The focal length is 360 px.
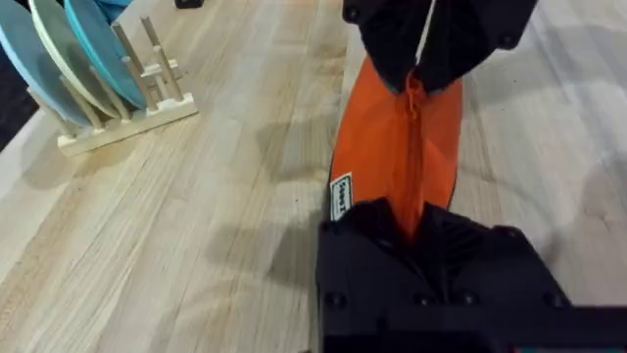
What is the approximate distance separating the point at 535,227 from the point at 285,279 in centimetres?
19.2

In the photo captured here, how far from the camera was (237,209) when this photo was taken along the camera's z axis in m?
0.290

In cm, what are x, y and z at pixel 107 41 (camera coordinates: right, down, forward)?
(-17.9, -12.2, 31.4)

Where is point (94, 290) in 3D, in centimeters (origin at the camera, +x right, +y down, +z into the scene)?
(-15.3, 7.8, 25.2)

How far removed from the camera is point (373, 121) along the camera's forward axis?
0.753 ft

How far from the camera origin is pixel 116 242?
10.82 inches

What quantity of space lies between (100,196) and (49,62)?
0.365 feet

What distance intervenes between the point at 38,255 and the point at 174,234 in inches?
4.03

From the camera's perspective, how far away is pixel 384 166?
0.211 metres

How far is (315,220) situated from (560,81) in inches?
11.93

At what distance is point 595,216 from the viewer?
27.4 cm

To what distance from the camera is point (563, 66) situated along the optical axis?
0.387 m

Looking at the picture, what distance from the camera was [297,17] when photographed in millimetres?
469

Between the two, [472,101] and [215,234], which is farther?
[472,101]

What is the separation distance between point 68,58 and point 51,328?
19.3 cm

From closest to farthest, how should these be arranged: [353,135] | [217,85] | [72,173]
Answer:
[353,135]
[72,173]
[217,85]

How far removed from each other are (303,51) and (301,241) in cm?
24.8

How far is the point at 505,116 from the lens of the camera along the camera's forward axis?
34.4 centimetres

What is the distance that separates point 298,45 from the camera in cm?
42.7

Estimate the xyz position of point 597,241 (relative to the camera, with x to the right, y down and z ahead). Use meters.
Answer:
(0.210, 0.045, 0.261)

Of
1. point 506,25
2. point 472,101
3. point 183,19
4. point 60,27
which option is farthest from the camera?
point 183,19

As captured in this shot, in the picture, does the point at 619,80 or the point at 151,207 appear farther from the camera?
the point at 619,80

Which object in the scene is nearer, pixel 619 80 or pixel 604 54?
pixel 619 80
